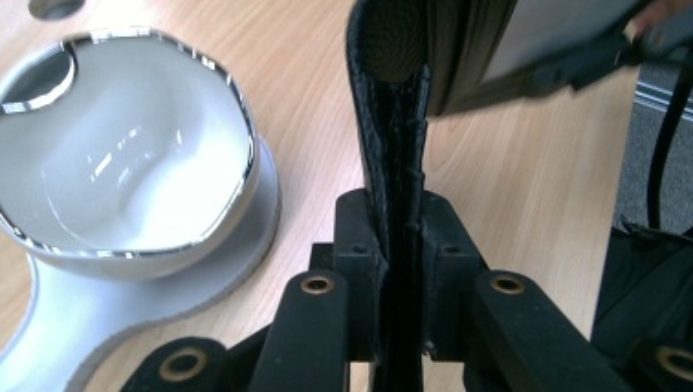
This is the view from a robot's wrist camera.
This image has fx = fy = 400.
The spot at <466, 118> lies at roughly 0.323 m from the camera.
The spot at <303, 70> lies at roughly 0.341 m from the camera.
The spot at <65, 334> lies at roughly 0.232 m from the camera.
The spot at <264, 359> lies at roughly 0.056 m from the camera.
The spot at <103, 240> lies at roughly 0.243 m from the camera.
The spot at <545, 321> lies at roughly 0.061 m from the camera.
